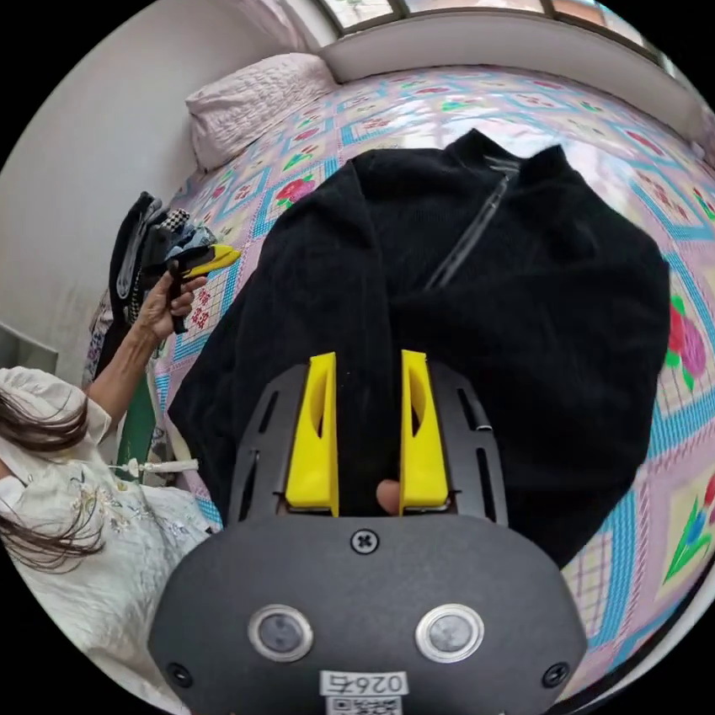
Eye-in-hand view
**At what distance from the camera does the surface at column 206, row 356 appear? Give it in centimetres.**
I'd estimate 37.1 cm.

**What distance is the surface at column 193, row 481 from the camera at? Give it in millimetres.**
367 mm, roughly.

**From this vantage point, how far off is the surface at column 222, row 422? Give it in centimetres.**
Roughly 32.1 cm from the viewpoint.

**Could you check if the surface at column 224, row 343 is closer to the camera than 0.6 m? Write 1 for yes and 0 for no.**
1

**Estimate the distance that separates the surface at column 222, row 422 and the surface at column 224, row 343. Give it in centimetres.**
Roughly 12.5 cm in a straight line.

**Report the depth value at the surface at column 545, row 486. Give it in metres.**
Close to 0.134 m.

